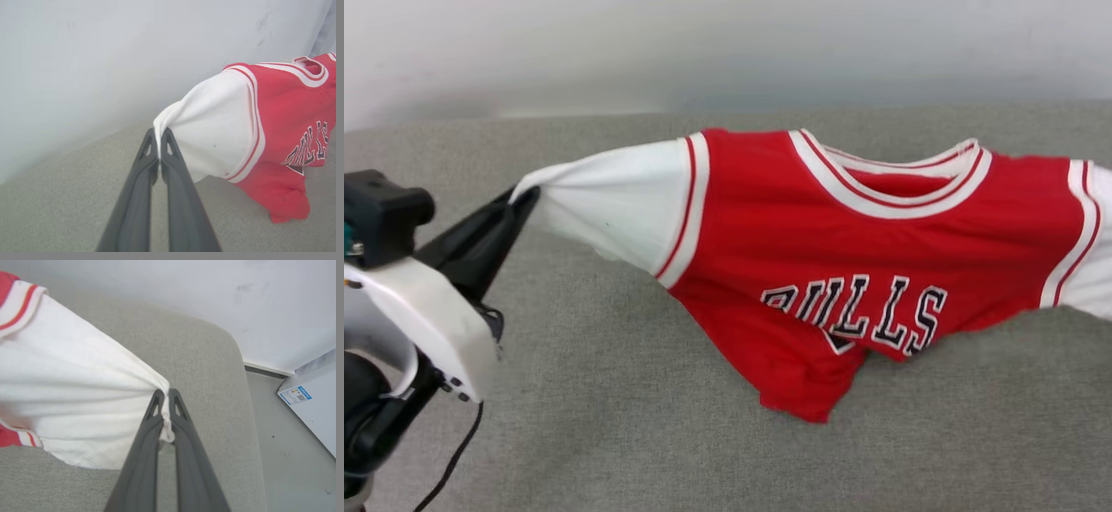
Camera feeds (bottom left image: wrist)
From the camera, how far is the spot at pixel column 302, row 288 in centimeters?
Around 48.4 cm.
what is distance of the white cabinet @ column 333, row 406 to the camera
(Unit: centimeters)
Around 68.3 cm.
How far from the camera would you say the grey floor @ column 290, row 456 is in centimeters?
Depth: 73.5 cm.
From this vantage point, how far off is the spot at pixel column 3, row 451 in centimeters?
Depth: 18.3 cm.
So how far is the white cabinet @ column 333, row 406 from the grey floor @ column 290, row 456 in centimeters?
About 26.8 cm apart.
